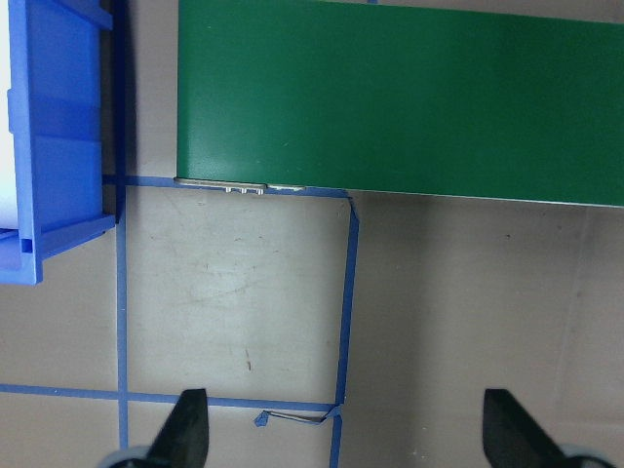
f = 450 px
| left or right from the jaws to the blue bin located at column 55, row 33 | left |
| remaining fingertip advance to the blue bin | 8 in |
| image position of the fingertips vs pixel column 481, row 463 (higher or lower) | higher |
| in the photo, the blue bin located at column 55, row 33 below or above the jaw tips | above |
